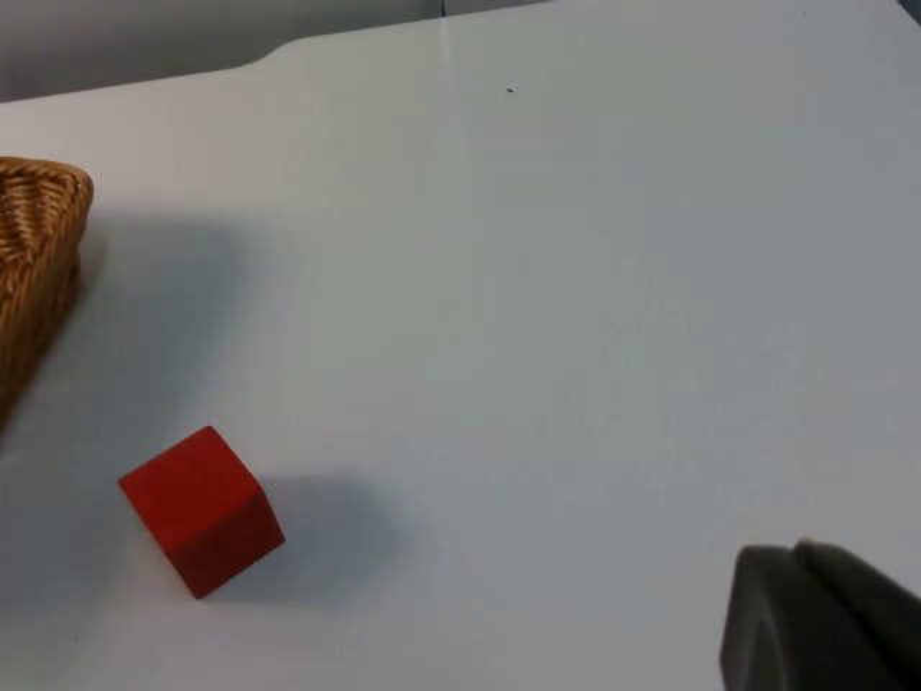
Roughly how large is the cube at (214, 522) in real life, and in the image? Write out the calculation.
Actual size ~ 6.8 cm
Edge pixels: (165, 451), (245, 567)
Size in pixels = sqrt((245 - 165)**2 + (567 - 451)**2) = 141 px
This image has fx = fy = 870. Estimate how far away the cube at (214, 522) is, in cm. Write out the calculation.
Depth = focal length * actual size / size in pixels = 870 * 6.8 / 141 = 42.0 cm
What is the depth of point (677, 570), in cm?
41.8
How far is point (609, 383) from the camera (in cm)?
49.1
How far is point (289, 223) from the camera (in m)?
0.59
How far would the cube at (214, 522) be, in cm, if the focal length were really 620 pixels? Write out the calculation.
Depth = focal length * actual size / size in pixels = 620 * 6.8 / 141 = 29.9 cm
